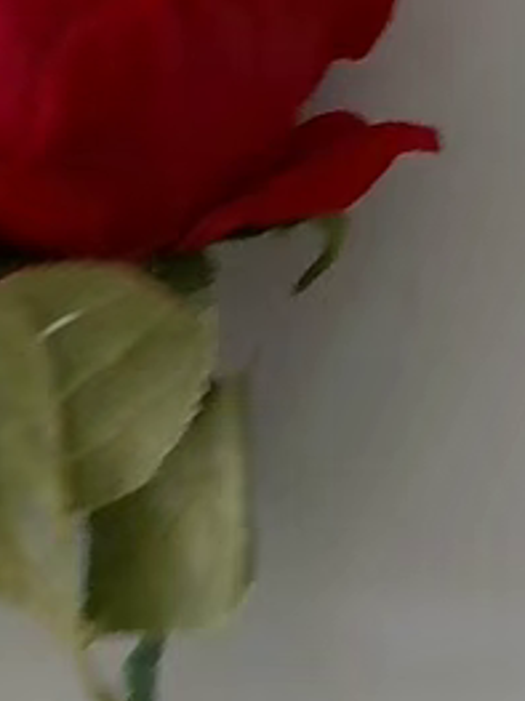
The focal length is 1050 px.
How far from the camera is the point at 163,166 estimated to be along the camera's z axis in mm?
132

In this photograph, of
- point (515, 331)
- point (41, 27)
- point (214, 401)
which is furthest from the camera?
point (515, 331)

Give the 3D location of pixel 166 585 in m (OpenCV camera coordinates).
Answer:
(-0.015, 0.035, 0.165)

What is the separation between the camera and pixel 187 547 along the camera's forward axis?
6.41 inches

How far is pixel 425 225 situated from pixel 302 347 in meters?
0.030

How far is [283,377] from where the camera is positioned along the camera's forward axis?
188 mm

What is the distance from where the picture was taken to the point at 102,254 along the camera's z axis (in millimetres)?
136

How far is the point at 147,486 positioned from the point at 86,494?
0.42 inches

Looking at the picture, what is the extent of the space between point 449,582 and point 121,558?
6.4 cm

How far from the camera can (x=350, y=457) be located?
0.628 feet

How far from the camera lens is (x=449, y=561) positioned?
195 millimetres

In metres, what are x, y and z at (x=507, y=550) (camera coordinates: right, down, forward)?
(0.042, 0.034, 0.194)

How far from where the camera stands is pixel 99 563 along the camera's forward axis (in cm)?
16.4

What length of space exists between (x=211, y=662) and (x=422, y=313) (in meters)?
0.076

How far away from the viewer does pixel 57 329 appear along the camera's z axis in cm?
13.0

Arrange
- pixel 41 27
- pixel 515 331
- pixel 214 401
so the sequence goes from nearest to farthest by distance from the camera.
1. pixel 41 27
2. pixel 214 401
3. pixel 515 331

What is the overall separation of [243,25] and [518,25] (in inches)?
2.62

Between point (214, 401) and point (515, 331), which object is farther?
point (515, 331)

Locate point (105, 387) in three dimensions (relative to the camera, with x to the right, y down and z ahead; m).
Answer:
(-0.021, 0.005, 0.138)

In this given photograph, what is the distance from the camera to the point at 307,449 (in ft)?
0.628

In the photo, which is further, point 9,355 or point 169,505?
point 169,505

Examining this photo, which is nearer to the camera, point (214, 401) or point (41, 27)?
point (41, 27)

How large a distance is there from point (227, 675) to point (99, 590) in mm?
47
